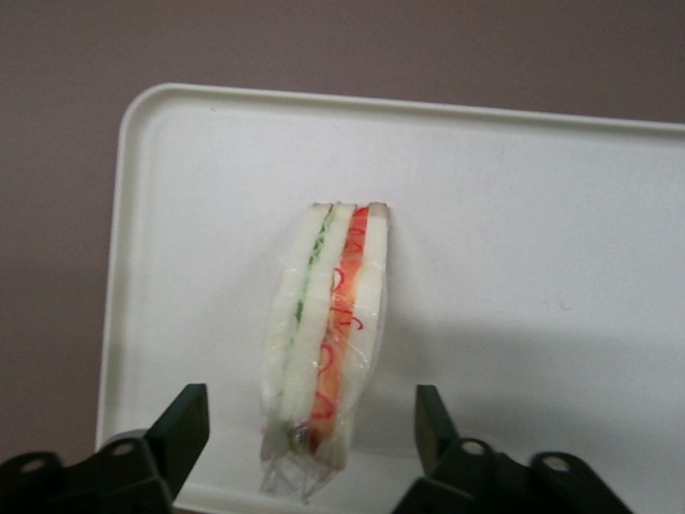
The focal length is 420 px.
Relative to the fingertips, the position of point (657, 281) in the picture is higher.
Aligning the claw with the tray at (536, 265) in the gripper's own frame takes 126 mm right and 37 mm up.
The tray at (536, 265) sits 245 mm from the camera.
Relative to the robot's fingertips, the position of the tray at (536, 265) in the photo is higher.
